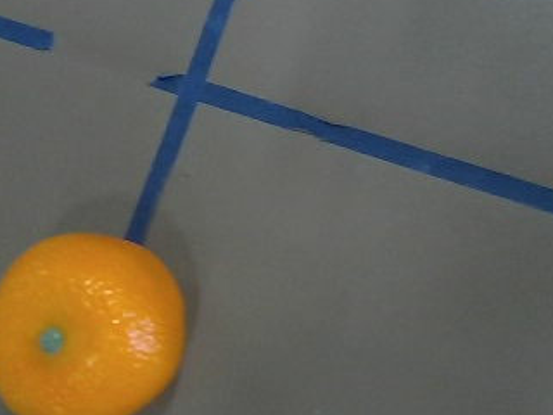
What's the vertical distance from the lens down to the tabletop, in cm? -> 34.2 cm
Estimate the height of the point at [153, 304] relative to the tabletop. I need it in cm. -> 4.0 cm
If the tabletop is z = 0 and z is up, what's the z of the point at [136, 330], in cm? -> 4.7 cm
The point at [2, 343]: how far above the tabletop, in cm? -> 5.3 cm
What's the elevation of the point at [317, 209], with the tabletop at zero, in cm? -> 0.0 cm
